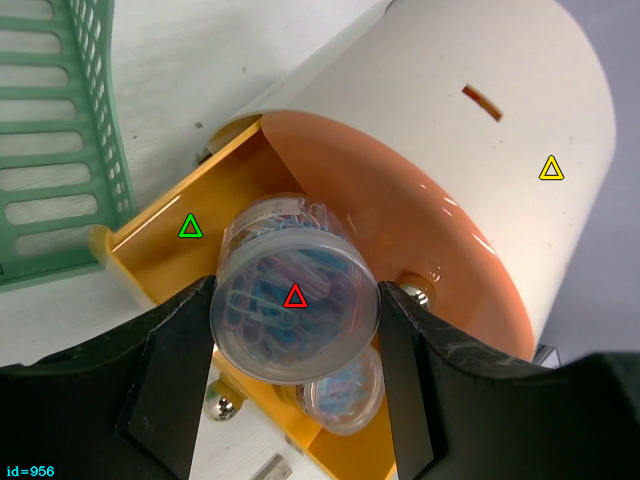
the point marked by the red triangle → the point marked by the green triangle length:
133 millimeters.
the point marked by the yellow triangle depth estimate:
191 millimeters.
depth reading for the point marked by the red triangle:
133 millimeters.
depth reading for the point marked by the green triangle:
242 millimeters.
